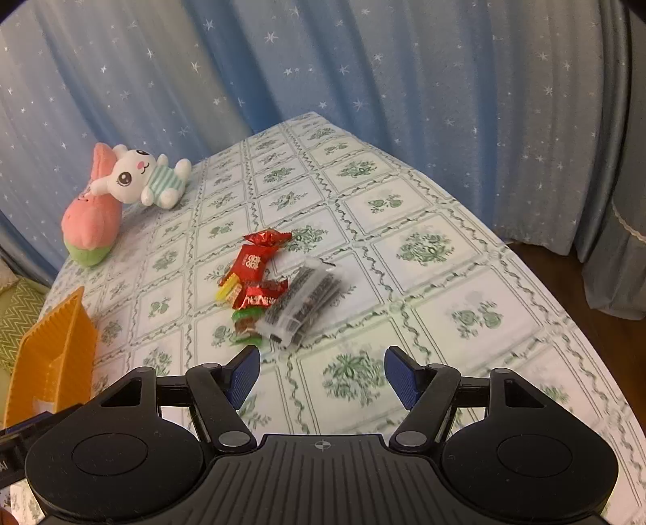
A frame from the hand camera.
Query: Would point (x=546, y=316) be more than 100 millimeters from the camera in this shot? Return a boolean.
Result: true
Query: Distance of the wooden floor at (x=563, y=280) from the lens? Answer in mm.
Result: ~951 millimeters
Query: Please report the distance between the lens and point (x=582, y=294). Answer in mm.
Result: ~878 millimeters
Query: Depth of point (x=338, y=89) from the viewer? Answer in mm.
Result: ~663 millimeters
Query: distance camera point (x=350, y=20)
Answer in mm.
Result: ~525 millimeters
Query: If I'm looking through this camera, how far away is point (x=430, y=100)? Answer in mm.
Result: ~649 millimeters
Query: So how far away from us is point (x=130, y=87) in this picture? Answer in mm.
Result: ~562 millimeters
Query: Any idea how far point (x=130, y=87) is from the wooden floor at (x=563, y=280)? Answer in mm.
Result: ~1635 millimeters
